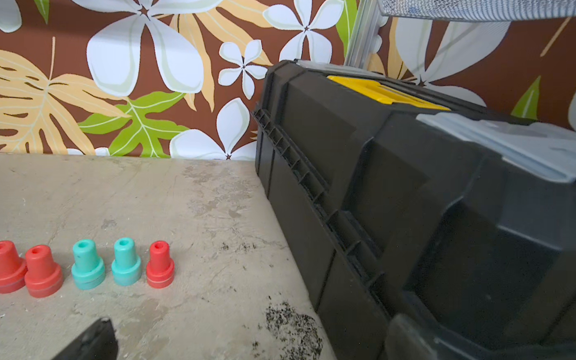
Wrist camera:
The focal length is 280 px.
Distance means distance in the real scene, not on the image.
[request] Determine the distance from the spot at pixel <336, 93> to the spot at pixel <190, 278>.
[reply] 219 mm
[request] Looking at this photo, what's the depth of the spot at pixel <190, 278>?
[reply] 269 mm
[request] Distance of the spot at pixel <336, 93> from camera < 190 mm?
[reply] No
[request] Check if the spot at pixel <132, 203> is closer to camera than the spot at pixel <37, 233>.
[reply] No
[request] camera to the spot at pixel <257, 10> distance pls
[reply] 460 mm
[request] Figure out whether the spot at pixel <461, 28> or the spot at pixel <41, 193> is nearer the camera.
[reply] The spot at pixel <41, 193>
